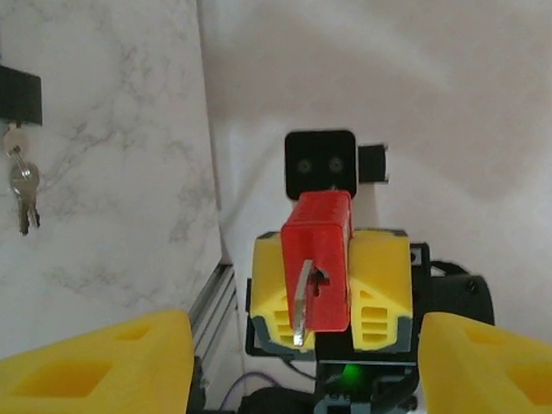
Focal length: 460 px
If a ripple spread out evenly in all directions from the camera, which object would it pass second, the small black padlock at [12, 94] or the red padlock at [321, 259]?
The small black padlock.

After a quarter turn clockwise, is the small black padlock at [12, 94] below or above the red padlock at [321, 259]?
Above.

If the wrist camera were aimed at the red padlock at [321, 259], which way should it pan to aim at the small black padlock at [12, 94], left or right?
Left.

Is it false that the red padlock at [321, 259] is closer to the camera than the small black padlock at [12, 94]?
No.

